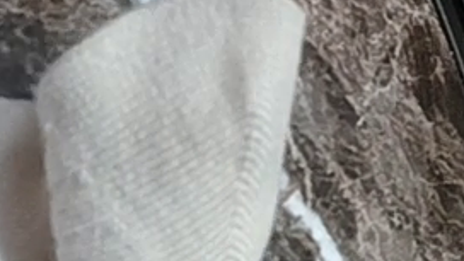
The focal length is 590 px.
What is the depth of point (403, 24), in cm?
16.0
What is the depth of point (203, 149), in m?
0.072
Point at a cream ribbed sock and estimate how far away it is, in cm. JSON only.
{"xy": [164, 113], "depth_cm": 7.2}
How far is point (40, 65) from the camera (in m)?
0.106
